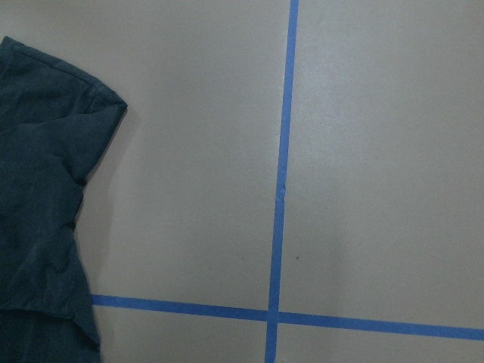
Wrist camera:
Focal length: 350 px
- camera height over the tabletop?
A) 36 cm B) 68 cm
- A) 36 cm
